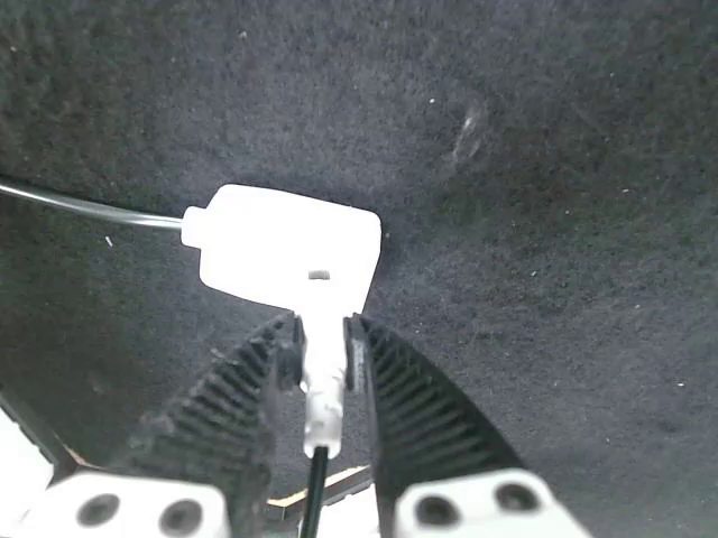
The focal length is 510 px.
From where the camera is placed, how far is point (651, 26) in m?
0.120

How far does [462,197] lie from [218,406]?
89 mm

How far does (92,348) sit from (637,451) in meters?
0.217

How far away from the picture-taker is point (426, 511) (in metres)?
0.075

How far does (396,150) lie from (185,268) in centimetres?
7.8

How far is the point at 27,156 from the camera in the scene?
0.145 meters

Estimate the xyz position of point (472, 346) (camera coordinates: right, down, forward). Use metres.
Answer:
(0.042, 0.030, 0.180)

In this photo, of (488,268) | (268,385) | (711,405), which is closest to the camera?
(268,385)

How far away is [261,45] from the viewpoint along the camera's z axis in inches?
4.94

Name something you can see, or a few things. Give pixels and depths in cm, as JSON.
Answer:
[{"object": "white plug", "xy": [286, 250], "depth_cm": 14.0}]

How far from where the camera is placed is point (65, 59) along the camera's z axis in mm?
129

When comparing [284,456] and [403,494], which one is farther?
[284,456]

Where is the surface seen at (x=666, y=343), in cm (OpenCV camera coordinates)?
(10.7, 2.8, 17.5)

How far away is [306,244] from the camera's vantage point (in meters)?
0.139

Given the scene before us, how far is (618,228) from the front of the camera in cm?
15.0

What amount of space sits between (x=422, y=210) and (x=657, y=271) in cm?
7.7

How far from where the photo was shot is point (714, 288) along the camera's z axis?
0.161 metres

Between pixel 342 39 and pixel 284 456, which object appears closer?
pixel 342 39
